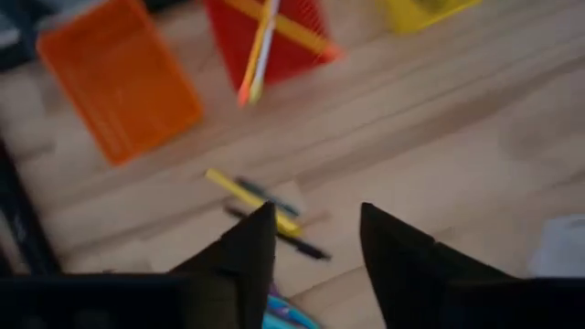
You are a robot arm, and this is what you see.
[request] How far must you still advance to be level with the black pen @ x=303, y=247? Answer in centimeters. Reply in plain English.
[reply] Depth-wise, along the approach, the black pen @ x=303, y=247 lies in front of the fingers by 21.7 cm.
